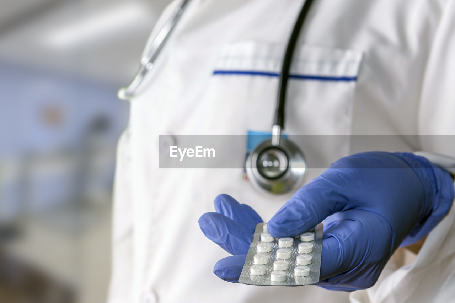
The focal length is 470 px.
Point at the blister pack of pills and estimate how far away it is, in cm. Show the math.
Position in the image: (283, 258)
Endpoints: (244, 265), (321, 252)
Span in the image = sqrt((321 - 244)^2 + (265 - 252)^2) = 78 px
Physical span: about 4.8 cm
Distance = focal length * physical span / span in the image = 470 * 4.8 / 78 = 28.9 cm
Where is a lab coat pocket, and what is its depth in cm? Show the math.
Position in the image: (305, 92)
Endpoints: (205, 92), (354, 89)
Span in the image = sqrt((354 - 205)^2 + (92 - 89)^2) = 149 px
Physical span: about 12.6 cm
Distance = focal length * physical span / span in the image = 470 * 12.6 / 149 = 39.7 cm
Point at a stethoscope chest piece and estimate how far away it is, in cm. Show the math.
Position in the image: (276, 167)
Endpoints: (245, 167), (306, 166)
Span in the image = sqrt((306 - 245)^2 + (167 - 166)^2) = 61 px
Physical span: about 4.9 cm
Distance = focal length * physical span / span in the image = 470 * 4.9 / 61 = 37.8 cm
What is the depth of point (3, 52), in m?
0.526
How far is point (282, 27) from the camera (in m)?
0.413
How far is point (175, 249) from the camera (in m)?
0.417
